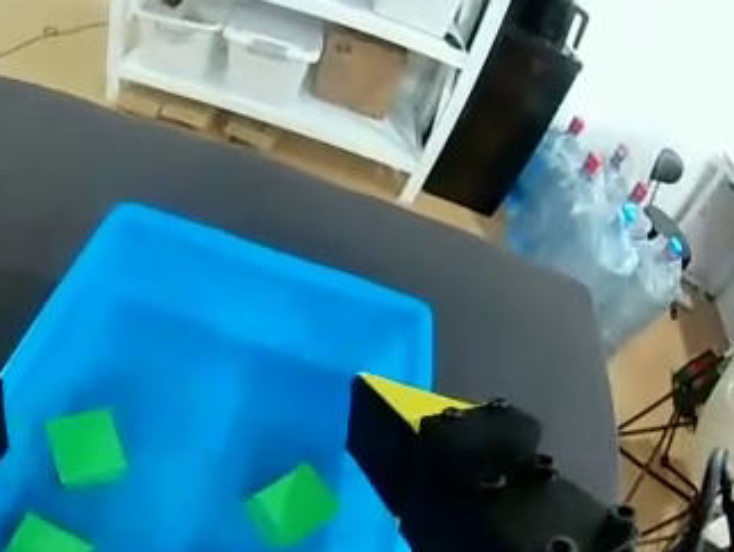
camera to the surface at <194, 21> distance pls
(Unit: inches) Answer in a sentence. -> The camera is separated from the surface at <194, 21> by 47.4 inches.
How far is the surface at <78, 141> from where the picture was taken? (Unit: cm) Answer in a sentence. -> The surface at <78, 141> lies at roughly 31.6 centimeters from the camera.
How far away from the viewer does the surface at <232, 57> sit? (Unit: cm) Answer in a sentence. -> The range from the camera to the surface at <232, 57> is 131.0 centimeters.
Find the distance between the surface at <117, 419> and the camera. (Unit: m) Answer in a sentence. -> Relative to the camera, the surface at <117, 419> sits at a depth of 0.211 meters.
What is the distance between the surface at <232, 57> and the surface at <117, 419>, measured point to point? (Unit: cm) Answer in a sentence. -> Going straight from the surface at <232, 57> to the surface at <117, 419> covers 134.9 centimeters.
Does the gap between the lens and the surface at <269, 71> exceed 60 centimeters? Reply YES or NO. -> YES
